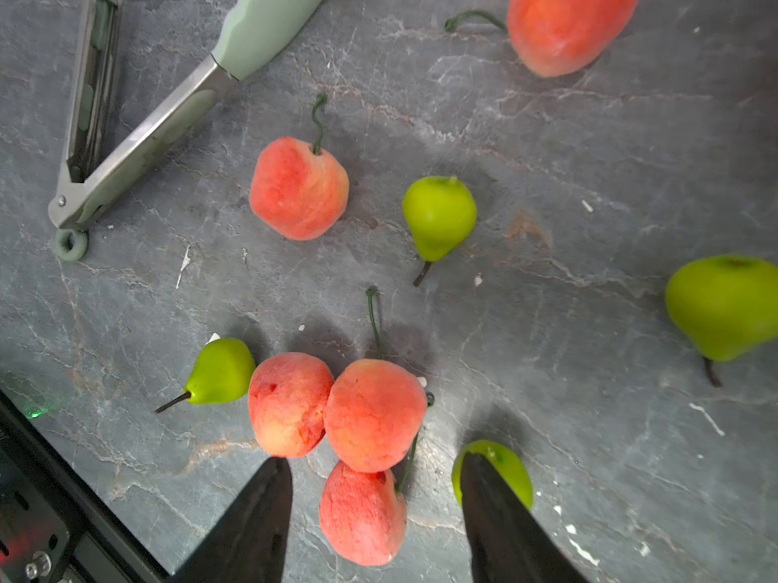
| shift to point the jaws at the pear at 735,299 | right 0.119 m, then up 0.032 m |
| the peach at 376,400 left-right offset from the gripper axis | right 0.002 m |
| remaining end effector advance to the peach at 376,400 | 0.037 m |
